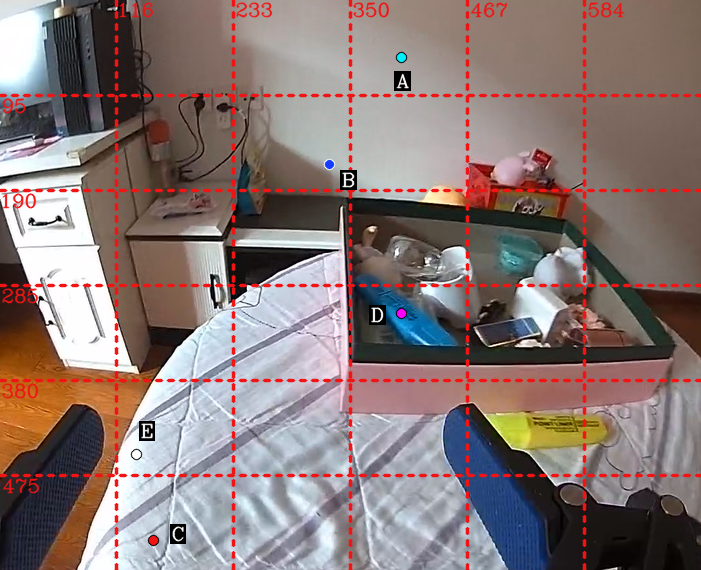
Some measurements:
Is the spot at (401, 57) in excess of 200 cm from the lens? no
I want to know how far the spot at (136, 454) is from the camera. 20.7 cm
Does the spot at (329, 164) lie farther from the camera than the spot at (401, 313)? yes
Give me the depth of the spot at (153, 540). 16.3 cm
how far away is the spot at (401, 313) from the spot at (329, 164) 115.6 cm
